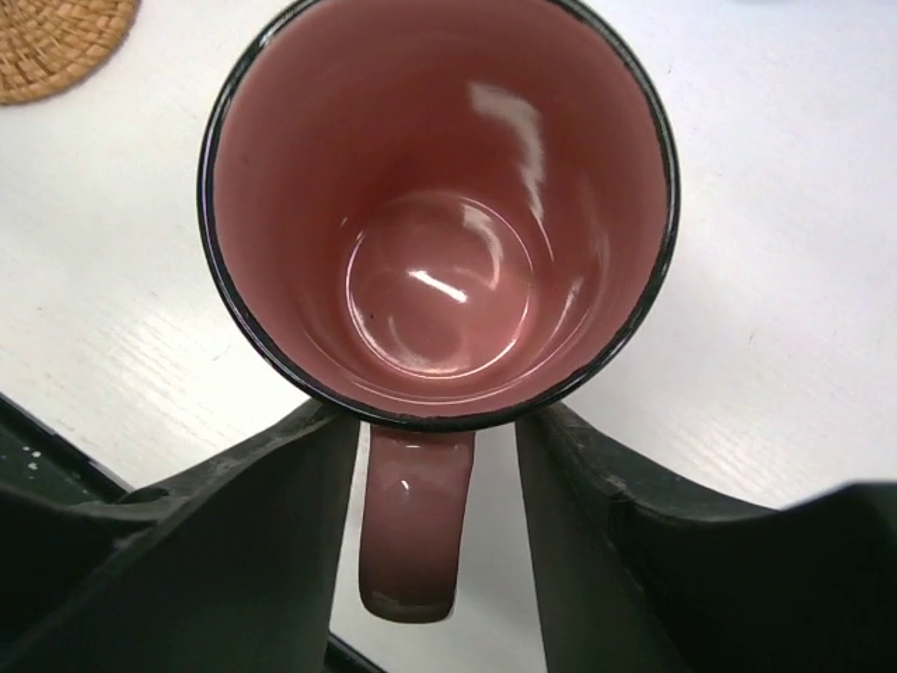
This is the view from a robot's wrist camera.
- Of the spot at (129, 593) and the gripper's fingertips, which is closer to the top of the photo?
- The gripper's fingertips are closer to the top edge than the spot at (129, 593).
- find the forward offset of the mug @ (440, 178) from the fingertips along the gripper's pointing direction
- It's 4 centimeters.
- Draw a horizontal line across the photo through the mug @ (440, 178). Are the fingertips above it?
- No.
